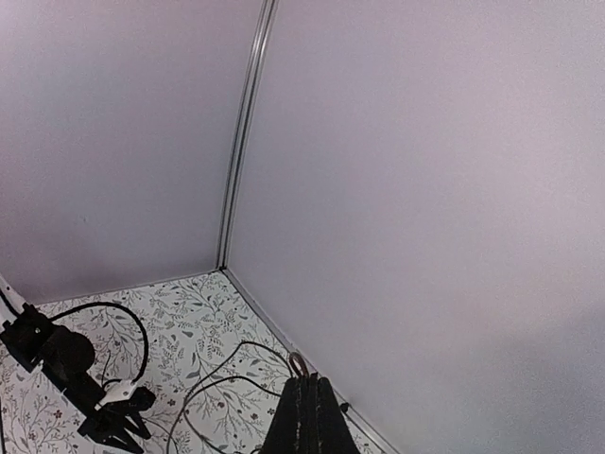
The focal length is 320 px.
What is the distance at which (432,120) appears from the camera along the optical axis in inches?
18.49

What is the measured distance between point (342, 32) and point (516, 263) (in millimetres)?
537

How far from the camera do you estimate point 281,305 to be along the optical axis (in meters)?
0.84

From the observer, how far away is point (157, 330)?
2.387ft

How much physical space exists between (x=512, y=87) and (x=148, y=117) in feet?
2.53

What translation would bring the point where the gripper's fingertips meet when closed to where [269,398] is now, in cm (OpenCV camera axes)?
(-7.6, 33.0, 54.7)

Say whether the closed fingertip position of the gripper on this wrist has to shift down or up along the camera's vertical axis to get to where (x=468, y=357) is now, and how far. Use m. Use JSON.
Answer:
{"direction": "down", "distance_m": 0.164}

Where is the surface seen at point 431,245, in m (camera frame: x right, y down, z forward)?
(0.208, 0.033, 0.498)

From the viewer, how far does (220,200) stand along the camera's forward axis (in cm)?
97.1

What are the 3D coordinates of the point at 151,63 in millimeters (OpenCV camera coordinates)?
(-365, -387, 650)

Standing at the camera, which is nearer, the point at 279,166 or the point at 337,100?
the point at 337,100

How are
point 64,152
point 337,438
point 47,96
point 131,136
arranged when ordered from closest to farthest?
point 337,438 → point 47,96 → point 64,152 → point 131,136

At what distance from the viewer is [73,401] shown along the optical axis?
34.5cm

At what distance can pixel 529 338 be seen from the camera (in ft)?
1.23

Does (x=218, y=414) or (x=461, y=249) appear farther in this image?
(x=218, y=414)

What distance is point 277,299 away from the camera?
0.85 meters

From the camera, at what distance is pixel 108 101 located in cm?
62.8

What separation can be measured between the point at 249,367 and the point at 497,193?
63.7 cm

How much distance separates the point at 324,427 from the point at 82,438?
65.2 cm

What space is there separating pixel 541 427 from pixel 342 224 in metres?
0.53

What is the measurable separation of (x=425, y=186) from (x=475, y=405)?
1.272ft

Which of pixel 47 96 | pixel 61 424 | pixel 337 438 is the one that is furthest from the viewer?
pixel 47 96

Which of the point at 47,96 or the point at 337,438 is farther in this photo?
the point at 47,96

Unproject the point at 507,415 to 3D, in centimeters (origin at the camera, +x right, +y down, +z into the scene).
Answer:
(33.6, 31.4, 39.5)

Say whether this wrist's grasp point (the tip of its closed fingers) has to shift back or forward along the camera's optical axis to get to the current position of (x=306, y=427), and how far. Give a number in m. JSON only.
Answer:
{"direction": "back", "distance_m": 0.023}

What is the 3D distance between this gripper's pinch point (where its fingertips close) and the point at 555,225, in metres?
0.42

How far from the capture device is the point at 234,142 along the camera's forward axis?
2.942ft
